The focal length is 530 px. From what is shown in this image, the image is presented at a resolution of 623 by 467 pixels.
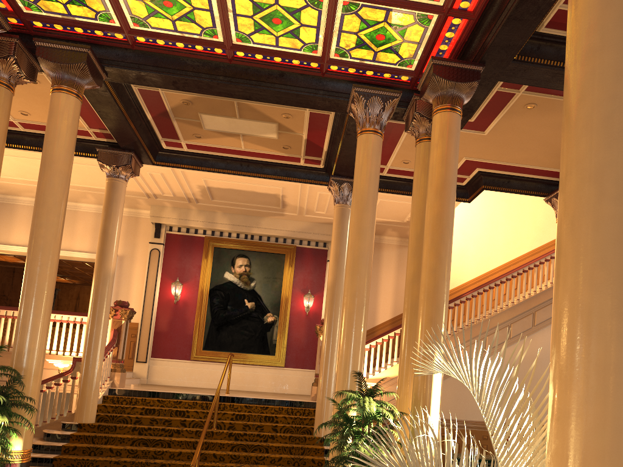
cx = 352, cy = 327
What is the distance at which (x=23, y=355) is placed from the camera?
20.6 feet

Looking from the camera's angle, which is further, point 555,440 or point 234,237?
point 234,237

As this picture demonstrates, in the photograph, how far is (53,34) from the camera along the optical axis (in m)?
6.79

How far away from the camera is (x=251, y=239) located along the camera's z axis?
14.9 meters

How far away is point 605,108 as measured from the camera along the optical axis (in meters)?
1.36

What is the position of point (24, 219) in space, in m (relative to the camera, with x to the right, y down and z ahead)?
(-8.97, -2.93, 14.35)

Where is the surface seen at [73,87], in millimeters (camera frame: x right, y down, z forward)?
(-3570, -3032, 6667)

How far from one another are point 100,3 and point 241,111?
264 cm

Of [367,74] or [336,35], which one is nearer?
[336,35]

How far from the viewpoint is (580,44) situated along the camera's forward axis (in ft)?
4.75

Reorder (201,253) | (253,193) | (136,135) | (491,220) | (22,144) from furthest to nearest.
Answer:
(491,220) > (201,253) > (253,193) > (22,144) > (136,135)

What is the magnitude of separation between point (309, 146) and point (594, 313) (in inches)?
357

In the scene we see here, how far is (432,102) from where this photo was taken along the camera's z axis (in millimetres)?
6565

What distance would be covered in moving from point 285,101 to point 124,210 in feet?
29.4

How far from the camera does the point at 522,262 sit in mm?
16173

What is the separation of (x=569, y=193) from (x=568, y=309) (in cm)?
32

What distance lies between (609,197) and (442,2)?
18.0 ft

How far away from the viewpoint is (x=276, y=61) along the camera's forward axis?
7.07m

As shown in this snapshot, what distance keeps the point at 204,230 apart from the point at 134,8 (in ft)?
28.6

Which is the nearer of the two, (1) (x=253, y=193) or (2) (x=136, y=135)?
(2) (x=136, y=135)

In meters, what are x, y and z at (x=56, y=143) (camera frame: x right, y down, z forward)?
(-3.70, -2.28, 6.55)

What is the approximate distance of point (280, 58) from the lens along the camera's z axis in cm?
700

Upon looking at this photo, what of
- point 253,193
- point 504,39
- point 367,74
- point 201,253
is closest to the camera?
point 504,39
